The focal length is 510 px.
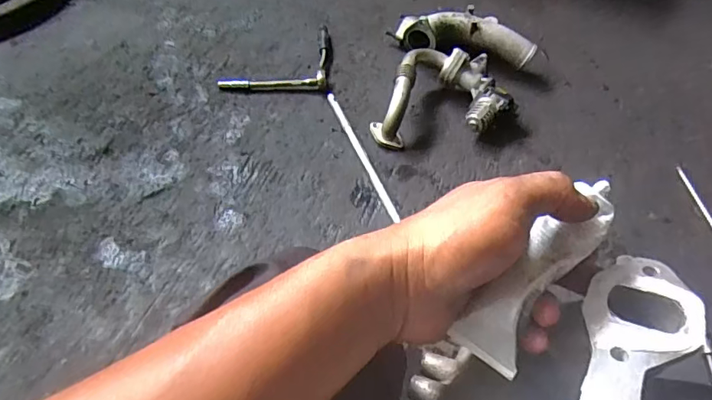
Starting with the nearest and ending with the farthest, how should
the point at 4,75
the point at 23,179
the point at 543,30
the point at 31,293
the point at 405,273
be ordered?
the point at 405,273 → the point at 31,293 → the point at 23,179 → the point at 4,75 → the point at 543,30

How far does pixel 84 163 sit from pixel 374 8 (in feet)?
2.353

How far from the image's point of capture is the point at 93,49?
1.100 m

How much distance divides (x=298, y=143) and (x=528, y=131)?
46.4cm

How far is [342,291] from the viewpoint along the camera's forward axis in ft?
0.808

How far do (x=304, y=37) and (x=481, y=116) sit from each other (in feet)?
1.448

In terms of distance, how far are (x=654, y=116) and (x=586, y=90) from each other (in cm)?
15.2

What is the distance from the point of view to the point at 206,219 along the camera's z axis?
87.1cm

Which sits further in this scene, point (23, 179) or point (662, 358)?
point (23, 179)

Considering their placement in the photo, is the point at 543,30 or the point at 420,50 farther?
the point at 543,30

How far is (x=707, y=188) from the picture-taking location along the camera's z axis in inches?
39.12

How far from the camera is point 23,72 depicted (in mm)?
1036

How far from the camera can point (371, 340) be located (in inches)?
10.29

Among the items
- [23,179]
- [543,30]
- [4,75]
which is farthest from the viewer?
[543,30]

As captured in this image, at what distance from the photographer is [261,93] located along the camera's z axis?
1.048 metres

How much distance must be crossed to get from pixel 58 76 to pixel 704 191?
1.316m

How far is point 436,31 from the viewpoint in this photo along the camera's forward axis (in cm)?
107.4

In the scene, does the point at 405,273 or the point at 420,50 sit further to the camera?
the point at 420,50

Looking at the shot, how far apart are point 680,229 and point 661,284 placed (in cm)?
73.9

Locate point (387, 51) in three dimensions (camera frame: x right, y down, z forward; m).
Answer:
(0.071, -0.332, 1.134)

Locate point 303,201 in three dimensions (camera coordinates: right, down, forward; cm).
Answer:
(-9.4, 0.3, 90.9)

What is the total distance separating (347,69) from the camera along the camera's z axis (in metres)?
1.105

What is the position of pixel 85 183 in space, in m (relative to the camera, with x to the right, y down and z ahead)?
(-0.479, -0.028, 0.900)
